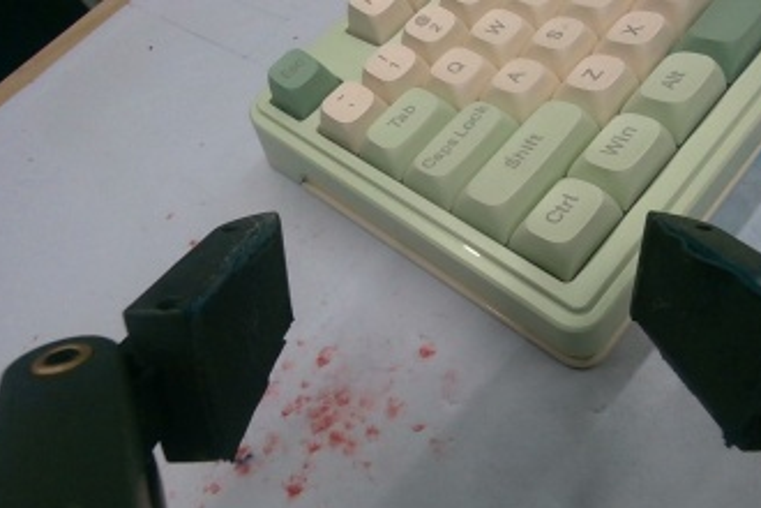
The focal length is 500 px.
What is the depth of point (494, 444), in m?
0.123
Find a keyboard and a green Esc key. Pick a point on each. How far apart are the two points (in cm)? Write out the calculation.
Keyboard: pixel (494, 123), depth ~ 13.4 cm
Green Esc key: pixel (305, 81), depth ~ 15.9 cm
Gap in the image plane ~ 6.1 cm
Depth gap = 15.9 - 13.4 = 2.5 cm
Total distance = sqrt(gap in the image plane**2 + depth gap**2) = sqrt(6.1**2 + 2.5**2) = 6.6 cm
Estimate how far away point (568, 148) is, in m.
0.127
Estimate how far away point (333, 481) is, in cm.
13.1
